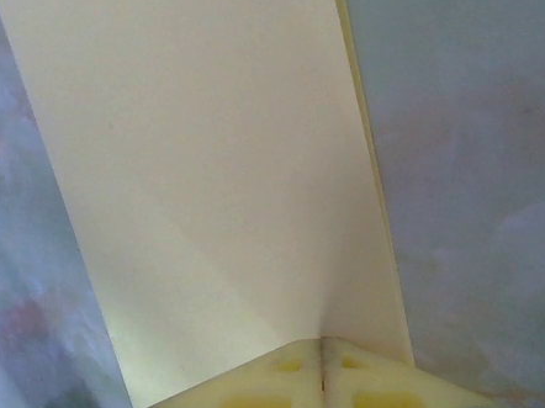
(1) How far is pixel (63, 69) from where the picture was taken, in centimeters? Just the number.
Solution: 12.8
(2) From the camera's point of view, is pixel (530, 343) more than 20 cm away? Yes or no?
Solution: no
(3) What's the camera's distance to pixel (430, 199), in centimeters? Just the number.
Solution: 7.2
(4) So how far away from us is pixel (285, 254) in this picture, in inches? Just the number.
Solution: 3.7
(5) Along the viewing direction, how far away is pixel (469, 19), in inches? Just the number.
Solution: 2.4
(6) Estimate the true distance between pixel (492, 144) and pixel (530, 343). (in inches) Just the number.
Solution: 1.2
